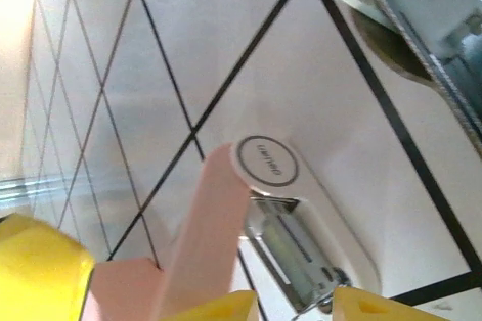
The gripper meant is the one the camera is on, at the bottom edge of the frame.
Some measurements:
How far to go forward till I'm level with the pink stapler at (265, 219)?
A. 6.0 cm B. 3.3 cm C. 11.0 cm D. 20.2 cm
B
